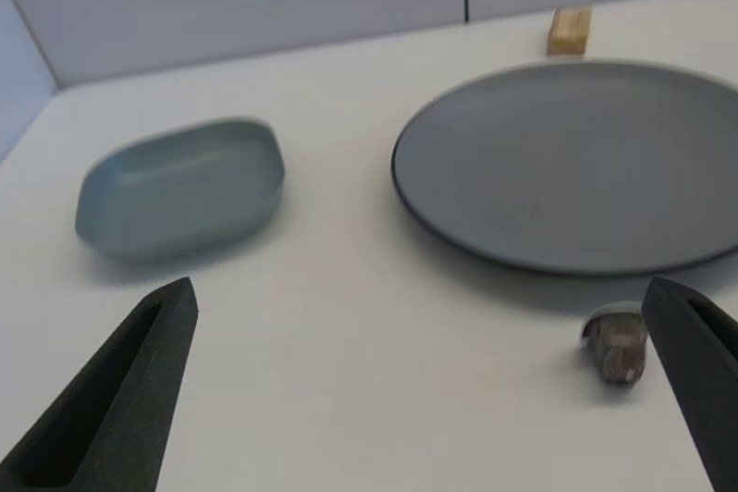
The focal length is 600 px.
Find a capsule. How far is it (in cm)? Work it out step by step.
Pixel: (615, 345)
Edge pixels: (606, 305), (628, 386)
Size in pixels = sqrt((628 - 606)**2 + (386 - 305)**2) = 84 px
Physical size ~ 3.5 cm
Depth = focal length * physical size / size in pixels = 600 * 3.5 / 84 = 25.0 cm
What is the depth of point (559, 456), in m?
0.238
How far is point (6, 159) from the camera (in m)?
0.489
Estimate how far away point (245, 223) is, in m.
0.353
